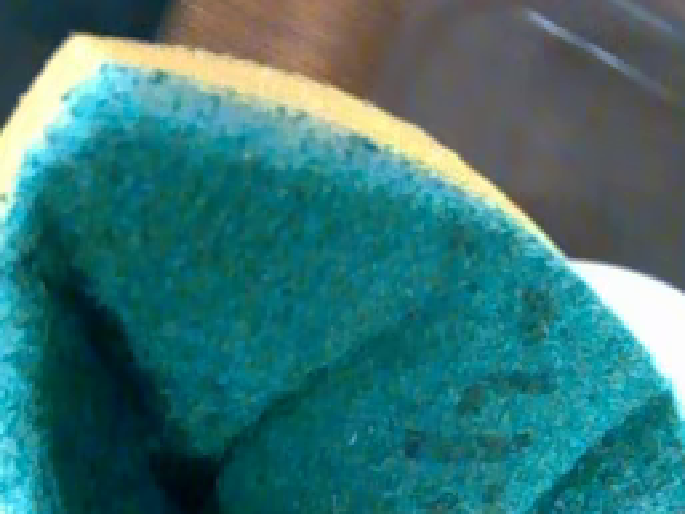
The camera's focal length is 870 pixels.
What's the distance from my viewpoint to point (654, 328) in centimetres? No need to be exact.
about 29 centimetres
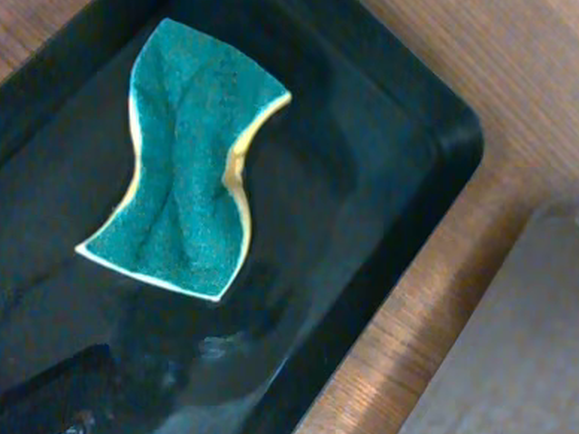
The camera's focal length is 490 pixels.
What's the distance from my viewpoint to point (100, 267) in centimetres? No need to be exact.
about 25 centimetres
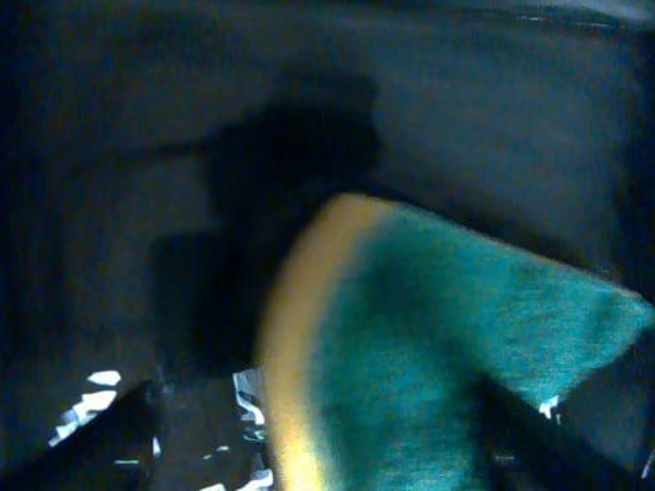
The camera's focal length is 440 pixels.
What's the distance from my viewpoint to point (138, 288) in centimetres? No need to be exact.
about 11 centimetres
